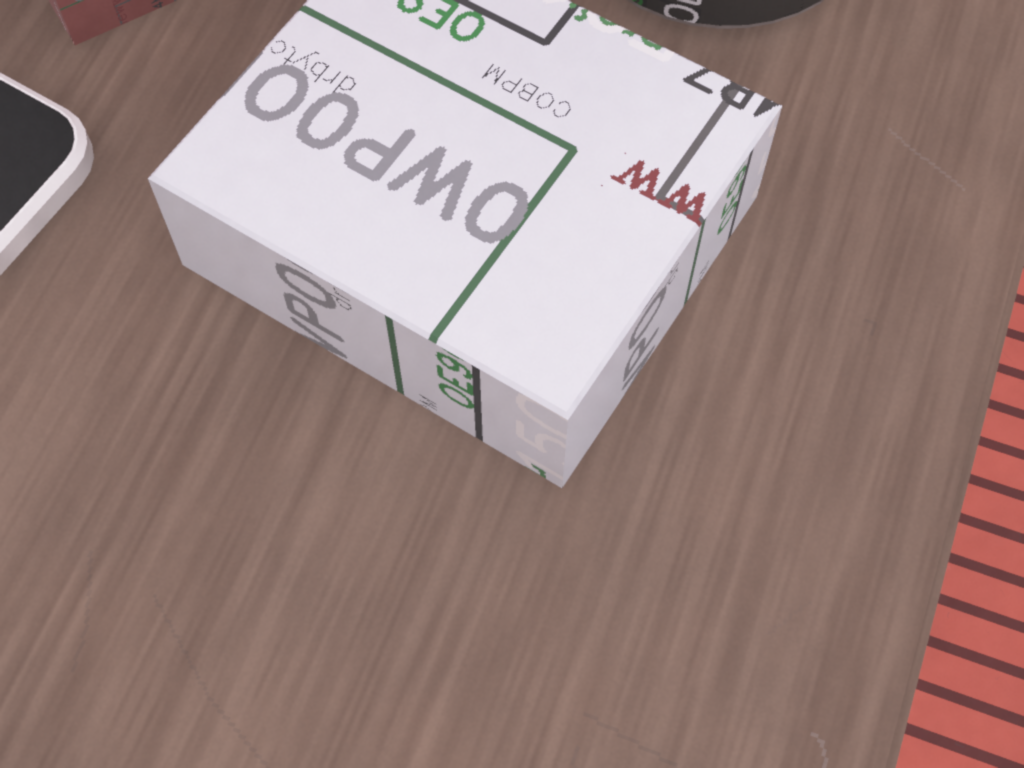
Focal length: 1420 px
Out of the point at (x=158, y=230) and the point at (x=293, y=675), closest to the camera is the point at (x=293, y=675).
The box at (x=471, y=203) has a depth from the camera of 247 millimeters.
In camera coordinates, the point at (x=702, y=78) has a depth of 259 millimeters.
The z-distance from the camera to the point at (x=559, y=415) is 230 millimeters.
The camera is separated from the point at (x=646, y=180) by 249 millimeters.
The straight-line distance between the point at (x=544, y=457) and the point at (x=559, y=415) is 21 millimeters.
